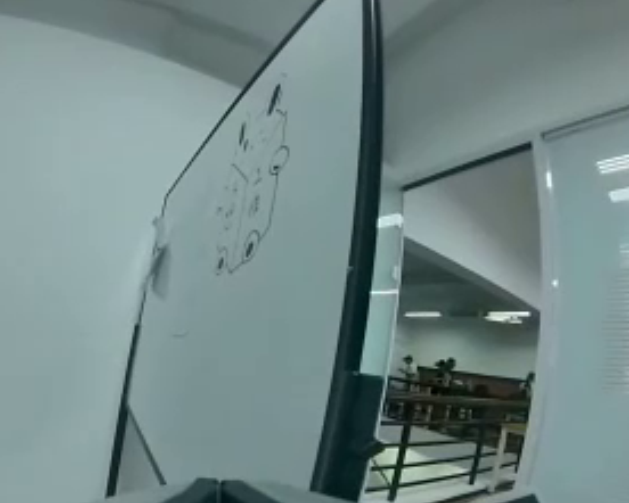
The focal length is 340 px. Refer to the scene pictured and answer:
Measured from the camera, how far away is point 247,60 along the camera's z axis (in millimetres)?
2099

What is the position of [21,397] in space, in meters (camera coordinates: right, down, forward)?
(-1.160, 0.566, 0.969)

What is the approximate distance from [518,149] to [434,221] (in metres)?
0.974

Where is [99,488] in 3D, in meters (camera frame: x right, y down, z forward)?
(-0.896, 1.031, 1.067)

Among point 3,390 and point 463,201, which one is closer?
point 3,390

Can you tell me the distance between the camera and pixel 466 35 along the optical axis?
235.0cm

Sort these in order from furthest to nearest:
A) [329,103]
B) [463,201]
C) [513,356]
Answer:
[513,356]
[463,201]
[329,103]

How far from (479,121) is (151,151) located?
191.9 centimetres

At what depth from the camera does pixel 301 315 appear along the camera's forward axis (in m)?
0.335

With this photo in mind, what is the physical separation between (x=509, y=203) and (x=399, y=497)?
292.3cm

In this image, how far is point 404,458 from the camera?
2640 mm

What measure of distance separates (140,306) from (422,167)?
1.982 meters

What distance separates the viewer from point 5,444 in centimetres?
88.0

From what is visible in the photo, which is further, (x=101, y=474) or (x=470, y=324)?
(x=470, y=324)

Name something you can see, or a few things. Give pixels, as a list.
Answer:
- board (263,287)

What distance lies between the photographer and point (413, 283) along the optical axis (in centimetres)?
336.0

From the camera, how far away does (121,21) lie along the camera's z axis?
1651 millimetres

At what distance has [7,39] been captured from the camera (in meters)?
1.170
